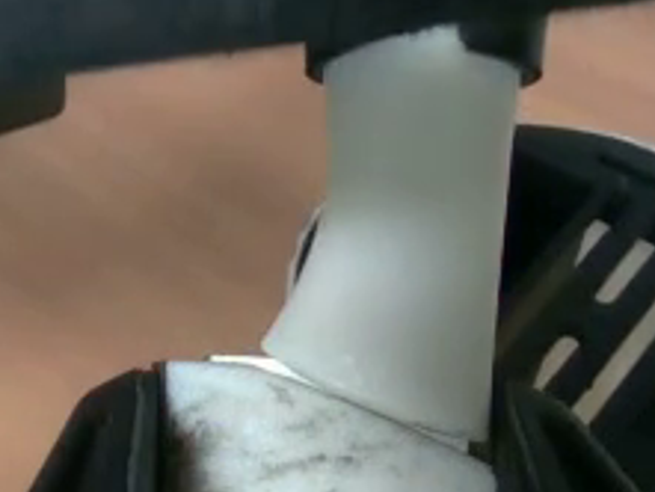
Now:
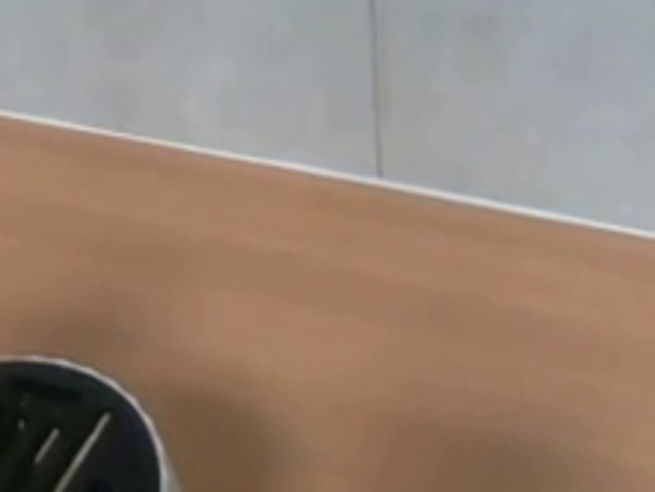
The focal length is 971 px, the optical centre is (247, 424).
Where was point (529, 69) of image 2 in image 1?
out of view
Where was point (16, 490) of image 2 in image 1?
[613, 287]
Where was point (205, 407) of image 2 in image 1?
hidden
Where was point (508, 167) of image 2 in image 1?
out of view
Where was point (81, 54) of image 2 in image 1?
out of view
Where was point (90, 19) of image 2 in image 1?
out of view
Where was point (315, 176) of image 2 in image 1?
out of view
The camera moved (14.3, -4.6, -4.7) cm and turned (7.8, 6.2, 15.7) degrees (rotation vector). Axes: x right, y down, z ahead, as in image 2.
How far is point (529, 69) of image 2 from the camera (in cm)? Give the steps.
Match in image 1: out of view, so can't triangulate
Depth ≈ 59.9 cm
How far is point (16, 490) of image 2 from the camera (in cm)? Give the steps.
Match in image 1: (613, 287)
Lens distortion: small
Corrected for the turn = (613, 287) rotated by (-7.8, -6.2, -15.7) degrees = (464, 345)
Parallax in x = 464 - 16 = 448 px
Pixels from centre = 464 - 247 = 217 px
Depth = (focal length * move right - pixels from centre * move ahead) / parallax = (971 * 14.3 - 217 * (-4.7)) / 448 = (13885.3 - (-1019.9)) / 448 = 14905.2 / 448 = 33.3 cm
